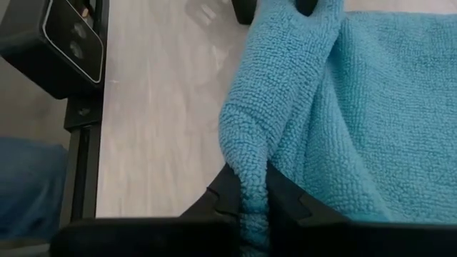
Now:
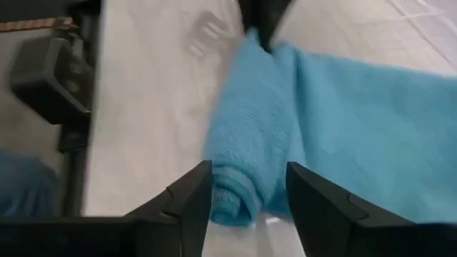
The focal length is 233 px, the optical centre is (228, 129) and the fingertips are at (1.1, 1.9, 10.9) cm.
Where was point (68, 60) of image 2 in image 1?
[67, 21]
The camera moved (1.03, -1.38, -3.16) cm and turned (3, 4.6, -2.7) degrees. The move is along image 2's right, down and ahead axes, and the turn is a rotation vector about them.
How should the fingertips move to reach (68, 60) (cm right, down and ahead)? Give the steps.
In image 1: (67, 21)
Lens distortion: small
Without the rotation = (67, 21) rotated by (-3, -4.6, 2.7) degrees = (47, 21)
Parallax in y = 21 - 60 = -39 px
Pixels from centre = 21 - 129 = -108 px
Depth = (focal length * move down - pixels from centre * move ahead) / parallax = (233 * (-1.38) - (-108) * (-3.16)) / (-39) = (-321.54 - 341.28) / (-39) = -662.82 / (-39) = 17.0 cm
Right of the camera = (x - centre x) * depth / focal length = (68 - 228) * 17.0 / 233 = -11.7 cm
Down from the camera = (y - centre y) * depth / focal length = (60 - 129) * 17.0 / 233 = -5.0 cm
Offset = (right, down, depth) - fingertips = (-11.7, -5.0, 17.0) - (1.1, 1.9, 10.9) = (-12.8, -6.9, 6.1) cm
Between the fingers? no
